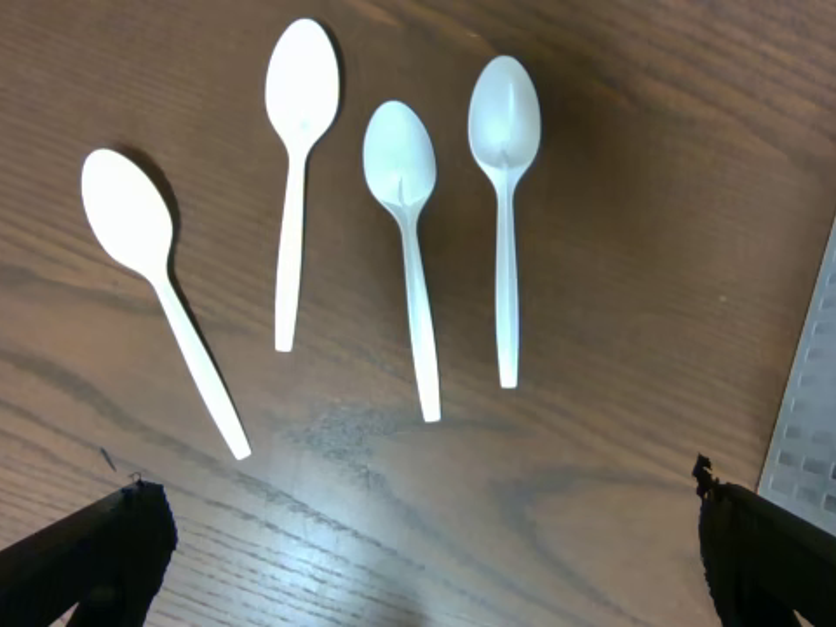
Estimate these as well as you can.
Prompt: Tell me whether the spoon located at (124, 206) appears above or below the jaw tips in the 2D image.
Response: In the 2D image, the spoon located at (124, 206) is above the jaw tips.

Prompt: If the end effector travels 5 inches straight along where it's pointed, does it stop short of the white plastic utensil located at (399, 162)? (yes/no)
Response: Yes

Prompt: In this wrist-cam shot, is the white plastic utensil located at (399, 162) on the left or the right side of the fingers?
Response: Looks like left.

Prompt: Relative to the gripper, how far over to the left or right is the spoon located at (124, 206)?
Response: Around 15.3 centimeters left.

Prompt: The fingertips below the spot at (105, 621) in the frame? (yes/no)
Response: No.

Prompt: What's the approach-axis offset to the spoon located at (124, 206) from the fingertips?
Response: 20.6 centimeters.

